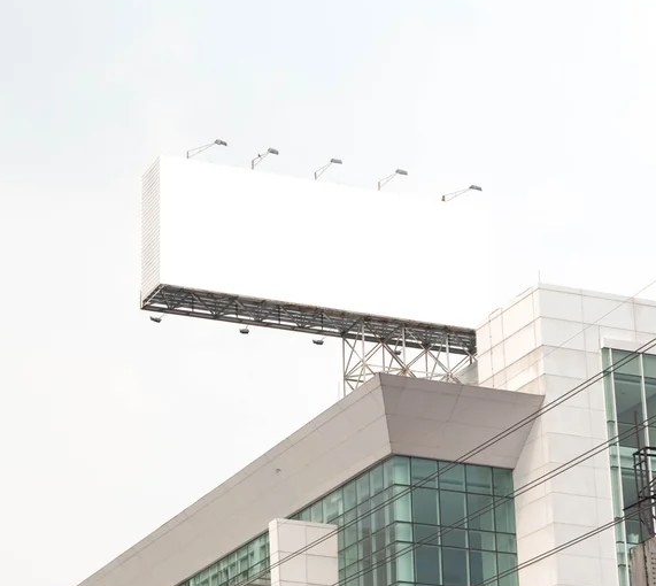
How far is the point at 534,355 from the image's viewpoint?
60.7 meters

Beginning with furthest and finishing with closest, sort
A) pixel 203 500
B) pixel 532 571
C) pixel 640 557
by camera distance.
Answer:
1. pixel 203 500
2. pixel 532 571
3. pixel 640 557

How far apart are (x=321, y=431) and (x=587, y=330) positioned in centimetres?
1097

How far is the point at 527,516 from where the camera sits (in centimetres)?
6016

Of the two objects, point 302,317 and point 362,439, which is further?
point 302,317

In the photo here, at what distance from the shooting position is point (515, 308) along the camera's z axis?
62401mm

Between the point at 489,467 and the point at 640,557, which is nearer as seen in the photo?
the point at 640,557

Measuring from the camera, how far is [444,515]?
60.8 m

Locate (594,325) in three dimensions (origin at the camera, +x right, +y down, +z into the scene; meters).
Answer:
(9.90, 1.22, 61.25)

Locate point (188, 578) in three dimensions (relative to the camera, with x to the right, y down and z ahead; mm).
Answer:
(-6493, 13335, 76939)

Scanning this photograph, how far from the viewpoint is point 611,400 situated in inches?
2392

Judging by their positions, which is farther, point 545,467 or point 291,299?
point 291,299

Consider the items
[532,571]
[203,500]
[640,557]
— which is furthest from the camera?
[203,500]

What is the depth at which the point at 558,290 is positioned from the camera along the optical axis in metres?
61.2

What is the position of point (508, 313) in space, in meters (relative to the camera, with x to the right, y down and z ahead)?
(6.88, 0.77, 62.87)

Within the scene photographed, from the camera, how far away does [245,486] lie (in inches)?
2730

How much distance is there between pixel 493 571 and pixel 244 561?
14426 mm

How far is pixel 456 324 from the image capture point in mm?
79833

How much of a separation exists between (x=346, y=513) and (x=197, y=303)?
1696 cm

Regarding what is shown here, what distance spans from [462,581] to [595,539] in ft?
17.0

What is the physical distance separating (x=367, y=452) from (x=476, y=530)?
500cm

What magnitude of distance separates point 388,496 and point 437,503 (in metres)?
1.81

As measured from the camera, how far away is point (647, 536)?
6002 centimetres
